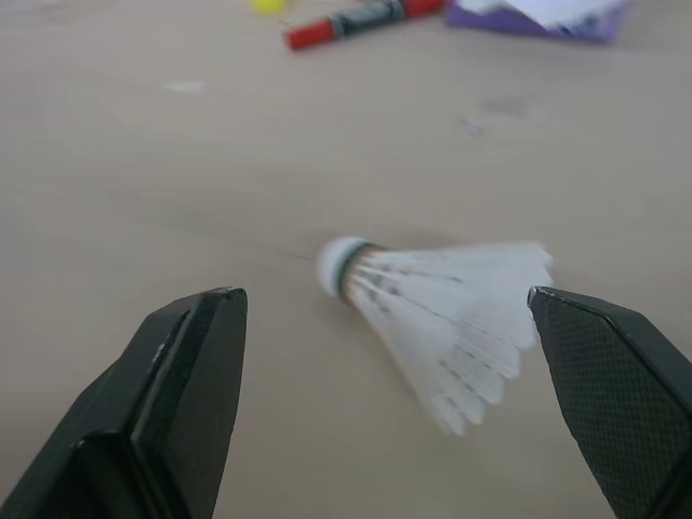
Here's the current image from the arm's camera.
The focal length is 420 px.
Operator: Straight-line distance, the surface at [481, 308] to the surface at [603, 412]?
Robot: The surface at [603, 412] lies at a distance from the surface at [481, 308] of about 6.8 cm.
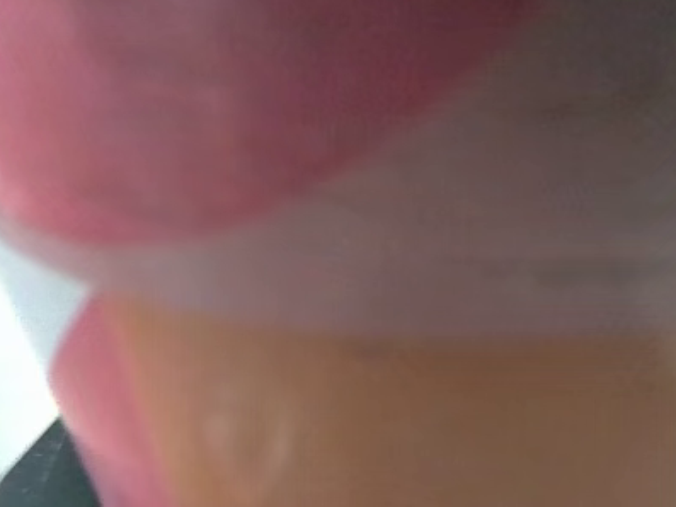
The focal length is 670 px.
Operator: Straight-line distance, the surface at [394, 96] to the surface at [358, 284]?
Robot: The surface at [358, 284] lies at a distance from the surface at [394, 96] of about 1.6 cm.
